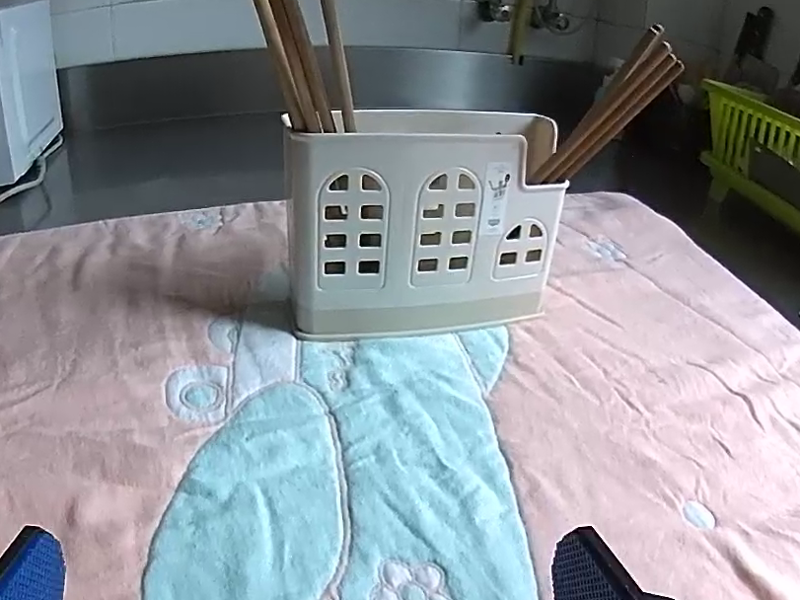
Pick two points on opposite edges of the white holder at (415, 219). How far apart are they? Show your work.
Actual size ≈ 15.6 cm
Edge pixels: (422, 110), (433, 331)
Size in the image = √((433 - 422)² + (331 - 110)²) = 221 px
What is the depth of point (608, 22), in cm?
101.2
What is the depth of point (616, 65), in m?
0.959
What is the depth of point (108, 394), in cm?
36.5
